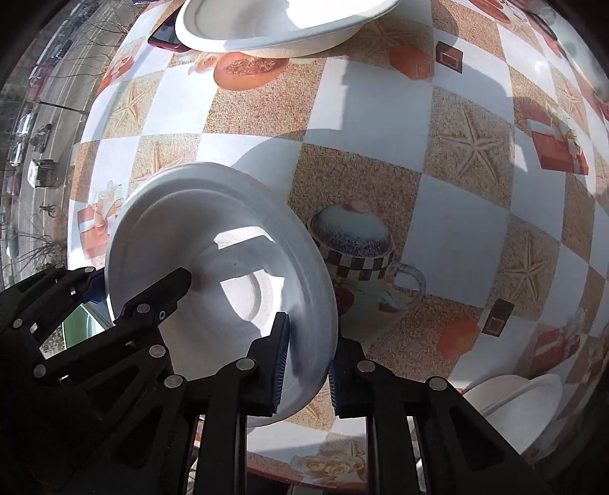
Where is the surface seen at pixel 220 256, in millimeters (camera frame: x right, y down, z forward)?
(-49, -2, 129)

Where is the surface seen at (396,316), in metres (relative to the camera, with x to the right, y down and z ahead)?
(0.051, 0.032, 0.125)

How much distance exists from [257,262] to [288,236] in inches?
1.86

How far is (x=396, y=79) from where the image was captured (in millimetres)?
100

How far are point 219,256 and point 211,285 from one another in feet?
0.063

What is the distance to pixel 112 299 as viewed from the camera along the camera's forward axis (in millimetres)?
106

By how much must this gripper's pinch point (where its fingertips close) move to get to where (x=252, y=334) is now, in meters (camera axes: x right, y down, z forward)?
(-0.033, 0.007, 0.004)

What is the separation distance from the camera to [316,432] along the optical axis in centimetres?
14.8

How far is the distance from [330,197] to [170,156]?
0.110 metres

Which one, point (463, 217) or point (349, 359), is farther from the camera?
point (463, 217)

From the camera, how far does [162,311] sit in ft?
0.325

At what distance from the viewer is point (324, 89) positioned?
10.8cm

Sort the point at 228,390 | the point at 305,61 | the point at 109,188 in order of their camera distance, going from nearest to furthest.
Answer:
the point at 228,390, the point at 305,61, the point at 109,188

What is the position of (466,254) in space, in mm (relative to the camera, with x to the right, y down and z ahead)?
(91, -4, 112)

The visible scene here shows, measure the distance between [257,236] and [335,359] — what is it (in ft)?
0.237

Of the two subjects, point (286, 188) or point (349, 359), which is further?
point (286, 188)

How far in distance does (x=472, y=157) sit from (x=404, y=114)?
0.047 metres

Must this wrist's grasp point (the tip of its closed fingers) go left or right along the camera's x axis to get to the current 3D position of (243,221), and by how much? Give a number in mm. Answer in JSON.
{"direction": "left", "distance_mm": 33}

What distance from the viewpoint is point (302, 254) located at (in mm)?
86

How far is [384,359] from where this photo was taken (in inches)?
5.10

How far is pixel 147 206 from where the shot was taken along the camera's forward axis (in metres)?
0.099

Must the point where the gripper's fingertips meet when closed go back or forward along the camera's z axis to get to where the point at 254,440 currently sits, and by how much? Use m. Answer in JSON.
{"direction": "forward", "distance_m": 0.032}

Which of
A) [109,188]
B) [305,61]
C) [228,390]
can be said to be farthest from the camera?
[109,188]

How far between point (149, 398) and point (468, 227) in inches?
6.45

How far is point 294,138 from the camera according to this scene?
0.381 ft

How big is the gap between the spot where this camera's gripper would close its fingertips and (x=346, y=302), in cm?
2.5
